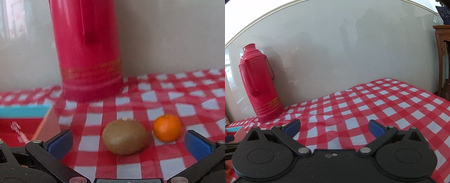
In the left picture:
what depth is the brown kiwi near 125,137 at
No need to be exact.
Around 21 cm.
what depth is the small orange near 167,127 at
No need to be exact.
Around 22 cm.
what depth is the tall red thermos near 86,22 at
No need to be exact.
Around 28 cm.
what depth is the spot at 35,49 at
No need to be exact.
Around 48 cm.
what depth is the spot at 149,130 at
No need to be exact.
Around 26 cm.
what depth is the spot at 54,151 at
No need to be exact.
Around 11 cm.
